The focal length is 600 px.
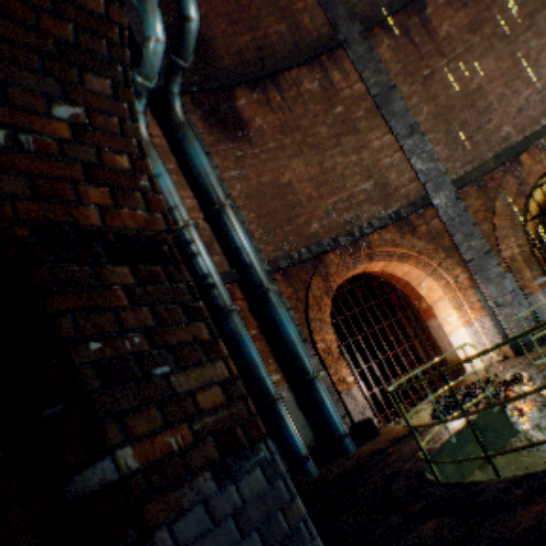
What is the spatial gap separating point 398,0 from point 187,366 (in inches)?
642

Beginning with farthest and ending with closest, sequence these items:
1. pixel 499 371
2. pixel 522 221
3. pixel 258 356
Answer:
pixel 522 221 > pixel 499 371 > pixel 258 356

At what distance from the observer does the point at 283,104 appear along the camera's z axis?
638 inches

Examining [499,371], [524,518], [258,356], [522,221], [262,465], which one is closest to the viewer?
[262,465]

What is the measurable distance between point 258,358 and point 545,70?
32.8 feet

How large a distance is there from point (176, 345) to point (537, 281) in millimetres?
14246

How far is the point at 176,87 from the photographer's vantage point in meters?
14.1

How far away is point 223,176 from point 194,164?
102 centimetres

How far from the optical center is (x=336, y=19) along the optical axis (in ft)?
54.5

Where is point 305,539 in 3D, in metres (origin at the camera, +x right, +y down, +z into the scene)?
(0.14, 1.09, 2.37)

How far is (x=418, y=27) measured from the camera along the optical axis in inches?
638

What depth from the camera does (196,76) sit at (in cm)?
1575

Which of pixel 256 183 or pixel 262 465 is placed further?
pixel 256 183

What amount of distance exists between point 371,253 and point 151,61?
677 centimetres

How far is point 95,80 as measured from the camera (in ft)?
8.56

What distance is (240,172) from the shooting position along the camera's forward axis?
15.0 meters

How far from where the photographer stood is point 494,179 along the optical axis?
15.3 m

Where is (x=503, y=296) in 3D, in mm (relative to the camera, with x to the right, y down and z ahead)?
(5758, 630, 14690)

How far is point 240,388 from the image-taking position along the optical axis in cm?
258

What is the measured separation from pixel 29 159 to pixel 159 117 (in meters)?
12.9

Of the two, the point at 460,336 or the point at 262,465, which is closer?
the point at 262,465

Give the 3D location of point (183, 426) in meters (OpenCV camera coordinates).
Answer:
(-0.32, 0.56, 2.16)
